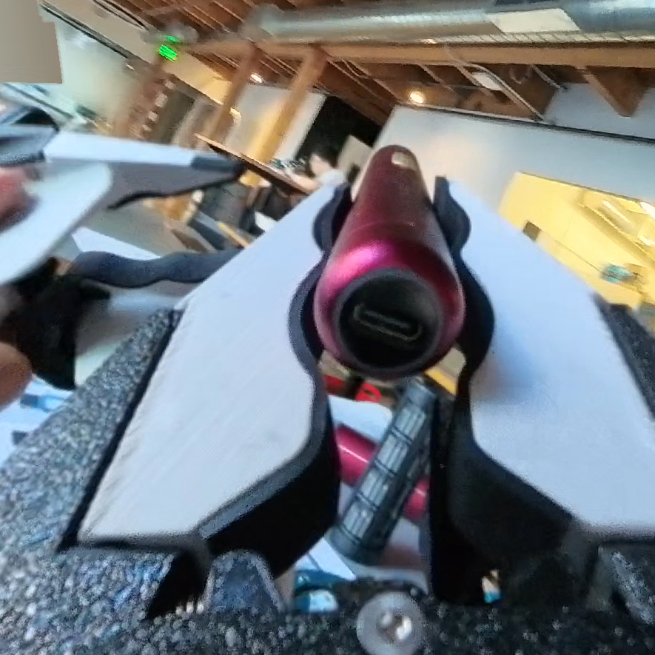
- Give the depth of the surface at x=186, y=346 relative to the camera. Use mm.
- Roughly 91 millimetres
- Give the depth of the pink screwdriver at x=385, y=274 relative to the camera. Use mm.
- Roughly 83 millimetres
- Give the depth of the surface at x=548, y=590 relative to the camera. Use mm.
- Roughly 59 millimetres
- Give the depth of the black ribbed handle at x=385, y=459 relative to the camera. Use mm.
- Roughly 604 millimetres
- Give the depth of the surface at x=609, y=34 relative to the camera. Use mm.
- Roughly 3055 millimetres
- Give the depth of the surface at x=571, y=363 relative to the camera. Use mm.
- Roughly 81 millimetres
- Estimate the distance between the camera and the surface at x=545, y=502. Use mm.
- Roughly 66 millimetres
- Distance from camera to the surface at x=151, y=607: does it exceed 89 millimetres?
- No
